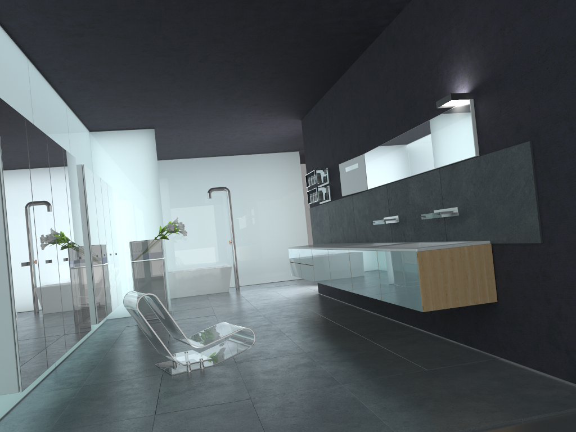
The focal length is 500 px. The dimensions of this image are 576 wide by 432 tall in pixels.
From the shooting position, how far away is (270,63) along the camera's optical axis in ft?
23.4

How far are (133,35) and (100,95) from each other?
237 centimetres

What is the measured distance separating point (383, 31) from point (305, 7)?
136 centimetres

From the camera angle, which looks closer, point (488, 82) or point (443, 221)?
point (488, 82)

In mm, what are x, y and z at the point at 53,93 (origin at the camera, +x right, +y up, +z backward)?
(-3406, 1940, -7233)

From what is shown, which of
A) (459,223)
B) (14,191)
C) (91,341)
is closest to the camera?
(14,191)

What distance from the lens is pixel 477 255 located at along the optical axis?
449cm

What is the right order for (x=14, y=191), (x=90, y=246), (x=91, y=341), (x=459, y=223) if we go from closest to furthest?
(x=14, y=191), (x=459, y=223), (x=90, y=246), (x=91, y=341)

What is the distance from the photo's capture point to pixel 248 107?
9.40 m

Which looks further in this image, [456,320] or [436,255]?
[456,320]

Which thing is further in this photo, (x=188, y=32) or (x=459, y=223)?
(x=188, y=32)

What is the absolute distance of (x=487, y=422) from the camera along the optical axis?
3.18 meters

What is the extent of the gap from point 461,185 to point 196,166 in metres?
10.3

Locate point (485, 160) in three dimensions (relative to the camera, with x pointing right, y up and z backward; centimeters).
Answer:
(177, 60, -448)

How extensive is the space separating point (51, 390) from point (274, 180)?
404 inches

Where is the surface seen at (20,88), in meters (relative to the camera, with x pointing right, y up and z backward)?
(-3.05, 1.58, -5.69)

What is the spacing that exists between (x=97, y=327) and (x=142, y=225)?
88.4 inches

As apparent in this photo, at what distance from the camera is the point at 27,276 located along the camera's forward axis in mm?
4025

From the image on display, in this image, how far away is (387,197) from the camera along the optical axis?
6.67m

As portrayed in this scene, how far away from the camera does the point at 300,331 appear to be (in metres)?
6.80

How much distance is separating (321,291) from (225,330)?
202 inches

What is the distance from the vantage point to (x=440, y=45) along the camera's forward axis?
5074 mm

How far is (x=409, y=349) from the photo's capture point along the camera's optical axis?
5.21 metres
